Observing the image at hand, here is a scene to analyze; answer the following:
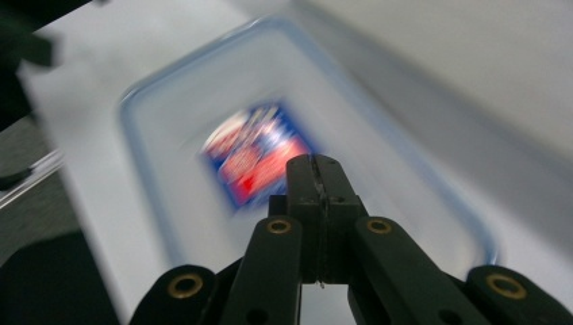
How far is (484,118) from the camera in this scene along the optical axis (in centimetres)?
20.7

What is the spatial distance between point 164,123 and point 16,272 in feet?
0.71

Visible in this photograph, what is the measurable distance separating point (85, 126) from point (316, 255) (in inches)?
10.75

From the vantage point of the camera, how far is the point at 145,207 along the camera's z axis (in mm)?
222

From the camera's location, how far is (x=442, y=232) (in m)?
0.18

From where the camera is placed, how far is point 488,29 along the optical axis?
22.7cm

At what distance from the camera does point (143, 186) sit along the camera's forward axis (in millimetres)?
230

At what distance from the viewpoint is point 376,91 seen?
0.23m

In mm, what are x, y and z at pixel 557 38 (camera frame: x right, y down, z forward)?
(197, -90, 213)

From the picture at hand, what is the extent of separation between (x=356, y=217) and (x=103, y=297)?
29.6 centimetres

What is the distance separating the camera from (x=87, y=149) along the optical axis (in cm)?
25.5

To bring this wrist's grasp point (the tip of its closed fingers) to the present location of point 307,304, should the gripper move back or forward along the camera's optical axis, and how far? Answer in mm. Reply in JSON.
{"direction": "forward", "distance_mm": 63}

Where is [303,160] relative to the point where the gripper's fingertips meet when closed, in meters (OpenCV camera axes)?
(-0.002, -0.007, 0.010)

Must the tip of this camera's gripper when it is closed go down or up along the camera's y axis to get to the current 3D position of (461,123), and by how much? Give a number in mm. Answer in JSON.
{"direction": "up", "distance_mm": 34}

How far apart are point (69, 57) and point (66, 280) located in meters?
0.23

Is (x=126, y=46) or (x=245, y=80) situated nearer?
(x=245, y=80)

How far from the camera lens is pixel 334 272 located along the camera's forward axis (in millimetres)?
80

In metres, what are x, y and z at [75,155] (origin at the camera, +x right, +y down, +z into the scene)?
(-0.184, -0.006, 0.254)

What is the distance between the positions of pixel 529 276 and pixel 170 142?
0.26m

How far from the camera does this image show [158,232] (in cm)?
21.1

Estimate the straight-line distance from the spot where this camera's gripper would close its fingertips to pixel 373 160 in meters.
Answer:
0.11

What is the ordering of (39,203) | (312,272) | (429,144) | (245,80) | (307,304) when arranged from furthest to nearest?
(39,203), (245,80), (429,144), (307,304), (312,272)

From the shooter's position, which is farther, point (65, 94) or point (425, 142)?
point (65, 94)

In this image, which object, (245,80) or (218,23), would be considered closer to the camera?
(245,80)

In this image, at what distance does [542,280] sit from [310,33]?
0.816 feet

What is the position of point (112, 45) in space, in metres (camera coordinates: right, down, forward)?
(-0.186, -0.125, 0.313)

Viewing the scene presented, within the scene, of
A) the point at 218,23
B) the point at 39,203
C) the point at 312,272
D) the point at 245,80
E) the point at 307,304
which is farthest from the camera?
the point at 39,203
